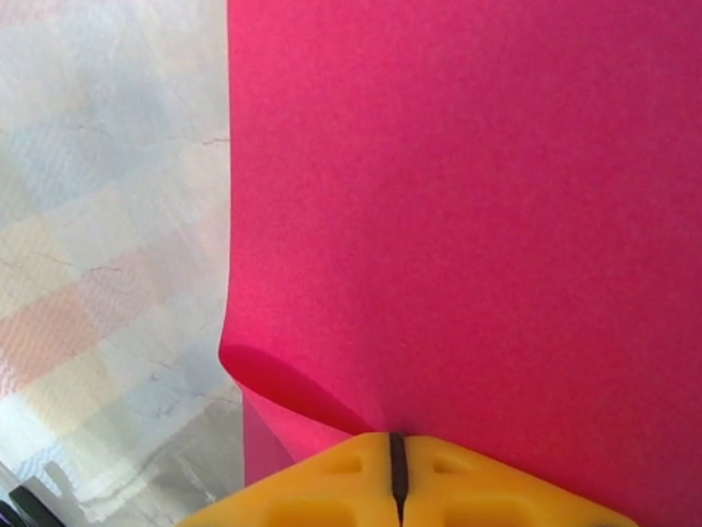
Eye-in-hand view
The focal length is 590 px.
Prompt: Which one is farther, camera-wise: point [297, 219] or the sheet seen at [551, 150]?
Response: I think point [297, 219].

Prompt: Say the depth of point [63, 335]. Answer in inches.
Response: Estimated at 7.5 inches.

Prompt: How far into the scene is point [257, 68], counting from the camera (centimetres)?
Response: About 7.3 centimetres from the camera.

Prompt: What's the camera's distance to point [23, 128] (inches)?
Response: Approximately 5.1 inches.

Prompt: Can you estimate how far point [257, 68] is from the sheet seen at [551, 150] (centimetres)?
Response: Straight line: 3.9 centimetres.

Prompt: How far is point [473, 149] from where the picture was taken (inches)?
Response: That's 2.3 inches.

